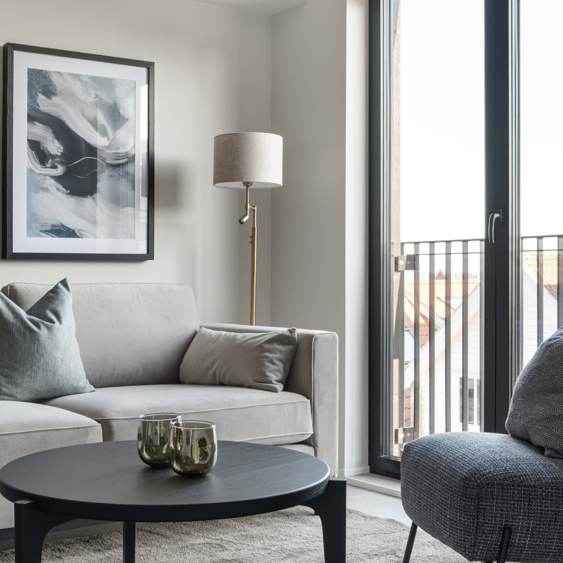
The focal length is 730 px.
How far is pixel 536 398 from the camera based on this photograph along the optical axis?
6.78ft

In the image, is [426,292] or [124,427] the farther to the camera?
[426,292]

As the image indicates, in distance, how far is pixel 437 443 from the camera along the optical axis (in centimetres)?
210

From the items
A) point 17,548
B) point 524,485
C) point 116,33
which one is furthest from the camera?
point 116,33

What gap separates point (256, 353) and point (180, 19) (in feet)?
6.31

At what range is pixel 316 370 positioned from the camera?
301cm

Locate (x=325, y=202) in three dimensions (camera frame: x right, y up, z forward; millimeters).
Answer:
(226, 409, 3760)

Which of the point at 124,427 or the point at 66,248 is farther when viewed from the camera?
the point at 66,248

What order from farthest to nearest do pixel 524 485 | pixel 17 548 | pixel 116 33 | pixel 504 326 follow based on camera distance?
1. pixel 116 33
2. pixel 504 326
3. pixel 524 485
4. pixel 17 548

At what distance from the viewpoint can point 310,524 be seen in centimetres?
278

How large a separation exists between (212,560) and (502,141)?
2003 mm

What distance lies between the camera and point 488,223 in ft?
10.1

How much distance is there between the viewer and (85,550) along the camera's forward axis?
2.48 m

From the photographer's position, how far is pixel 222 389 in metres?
2.90

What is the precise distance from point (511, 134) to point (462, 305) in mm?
777

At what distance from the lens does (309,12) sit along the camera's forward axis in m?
3.86

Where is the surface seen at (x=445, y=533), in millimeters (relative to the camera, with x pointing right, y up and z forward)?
(421, -649, 1874)

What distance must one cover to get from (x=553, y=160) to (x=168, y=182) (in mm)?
1893

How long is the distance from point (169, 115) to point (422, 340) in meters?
1.73

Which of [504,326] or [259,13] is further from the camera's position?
[259,13]

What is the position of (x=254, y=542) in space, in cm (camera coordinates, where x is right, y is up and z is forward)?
(-10, -92, 258)

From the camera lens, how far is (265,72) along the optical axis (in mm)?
4135

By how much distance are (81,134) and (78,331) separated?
1015mm
